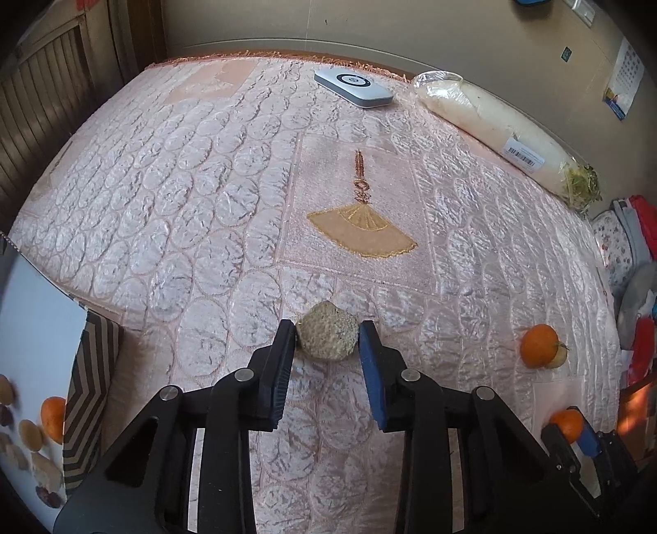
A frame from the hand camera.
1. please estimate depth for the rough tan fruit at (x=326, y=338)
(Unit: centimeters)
11.5 cm
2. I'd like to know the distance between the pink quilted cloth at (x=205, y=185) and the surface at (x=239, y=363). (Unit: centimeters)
12.9 cm
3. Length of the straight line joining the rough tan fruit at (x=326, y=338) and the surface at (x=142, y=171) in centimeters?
20.5 cm
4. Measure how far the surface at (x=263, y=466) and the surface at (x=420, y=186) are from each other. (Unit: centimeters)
22.8 cm
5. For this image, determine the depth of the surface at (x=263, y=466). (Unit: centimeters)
9.8 cm
